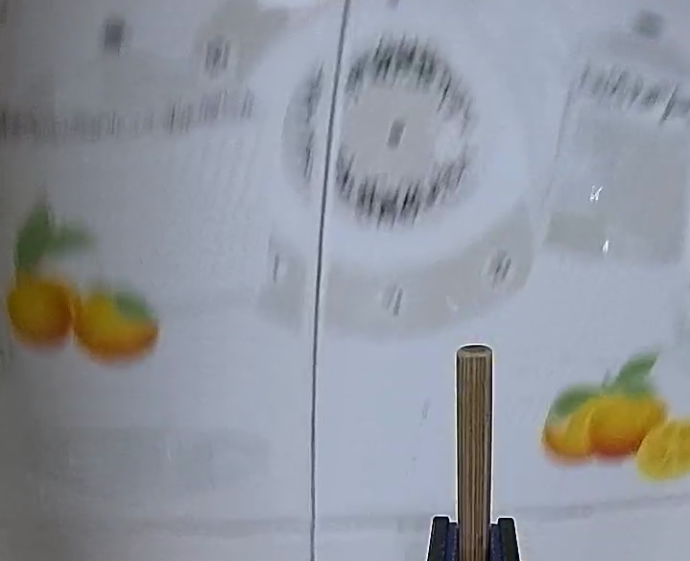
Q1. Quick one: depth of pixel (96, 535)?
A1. 0.233 metres

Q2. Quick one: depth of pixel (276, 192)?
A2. 0.207 metres

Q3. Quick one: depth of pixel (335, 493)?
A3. 0.238 metres

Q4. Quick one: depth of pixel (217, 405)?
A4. 0.224 metres

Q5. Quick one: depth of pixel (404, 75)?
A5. 0.201 metres

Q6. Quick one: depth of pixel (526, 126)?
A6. 0.208 metres

